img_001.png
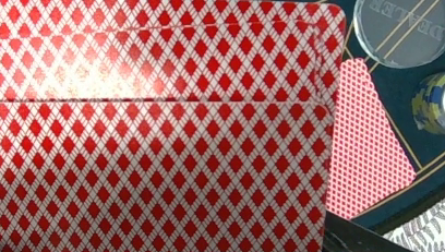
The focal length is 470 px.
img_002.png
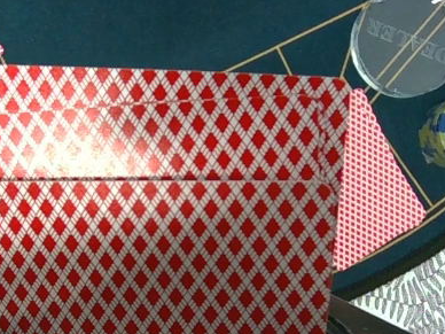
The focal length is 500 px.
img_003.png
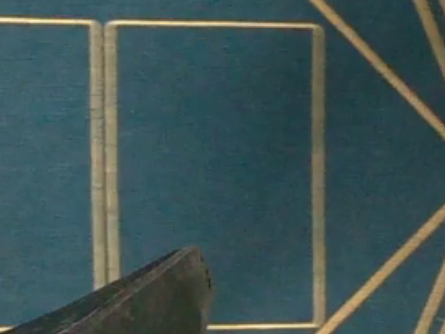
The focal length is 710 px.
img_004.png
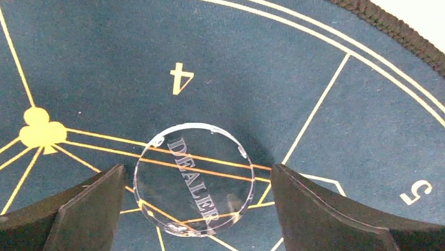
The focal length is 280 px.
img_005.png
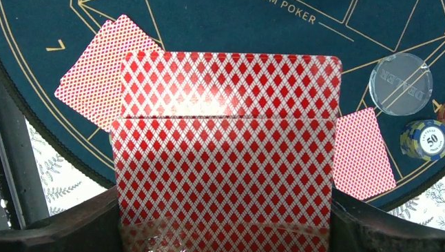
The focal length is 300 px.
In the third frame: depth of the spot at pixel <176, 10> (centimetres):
21.1
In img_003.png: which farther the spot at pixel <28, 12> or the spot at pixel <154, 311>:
spot at pixel <28, 12>
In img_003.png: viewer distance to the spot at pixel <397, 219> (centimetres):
20.3
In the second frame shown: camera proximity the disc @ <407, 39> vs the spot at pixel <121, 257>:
spot at pixel <121, 257>
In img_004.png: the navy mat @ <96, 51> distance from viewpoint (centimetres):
13.0
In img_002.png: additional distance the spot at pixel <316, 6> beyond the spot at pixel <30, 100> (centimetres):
22.4
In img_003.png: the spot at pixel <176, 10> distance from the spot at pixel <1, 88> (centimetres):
5.3
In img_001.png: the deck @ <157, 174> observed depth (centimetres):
8.5
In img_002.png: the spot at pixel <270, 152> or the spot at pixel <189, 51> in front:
spot at pixel <270, 152>
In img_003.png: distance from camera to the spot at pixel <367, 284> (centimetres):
20.5
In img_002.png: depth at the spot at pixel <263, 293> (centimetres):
8.6
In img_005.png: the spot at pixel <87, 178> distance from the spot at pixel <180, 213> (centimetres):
23.2
